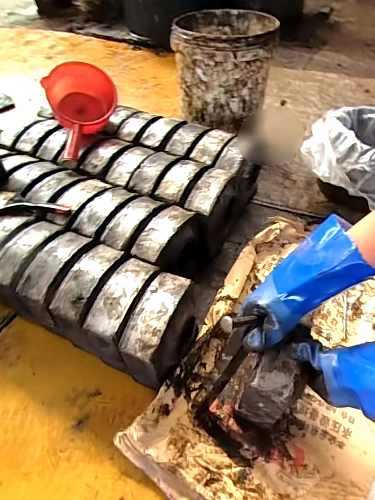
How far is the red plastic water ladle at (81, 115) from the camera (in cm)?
82.3
